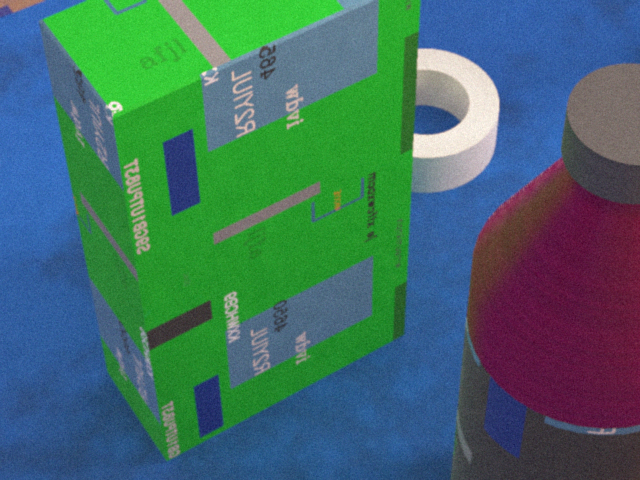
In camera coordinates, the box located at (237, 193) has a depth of 0.461 metres.
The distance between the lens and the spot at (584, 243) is 0.384 metres.
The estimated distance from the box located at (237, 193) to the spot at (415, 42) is 0.063 metres.
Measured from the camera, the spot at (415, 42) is 0.458 metres away.
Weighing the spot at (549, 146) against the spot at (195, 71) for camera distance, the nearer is the spot at (195, 71).
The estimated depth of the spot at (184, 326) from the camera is 0.491 metres.
